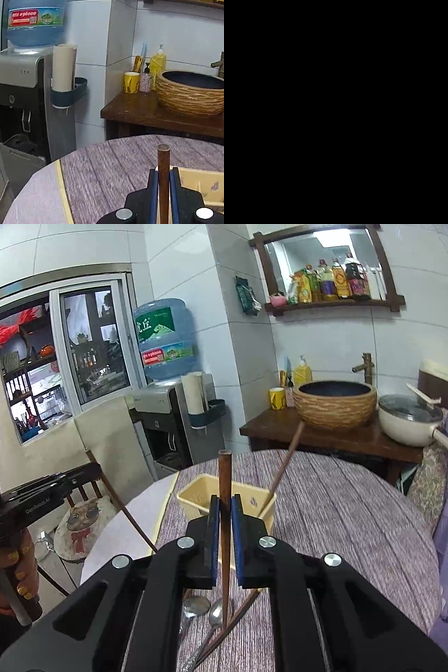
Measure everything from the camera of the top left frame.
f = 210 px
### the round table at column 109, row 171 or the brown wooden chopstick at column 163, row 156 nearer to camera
the brown wooden chopstick

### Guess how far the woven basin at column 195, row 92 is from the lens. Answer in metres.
approximately 0.761m

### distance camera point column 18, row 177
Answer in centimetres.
approximately 94.0cm

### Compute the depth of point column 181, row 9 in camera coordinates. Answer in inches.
approximately 40.8in

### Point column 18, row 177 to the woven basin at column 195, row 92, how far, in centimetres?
approximately 92.9cm

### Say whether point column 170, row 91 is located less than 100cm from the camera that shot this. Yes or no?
yes

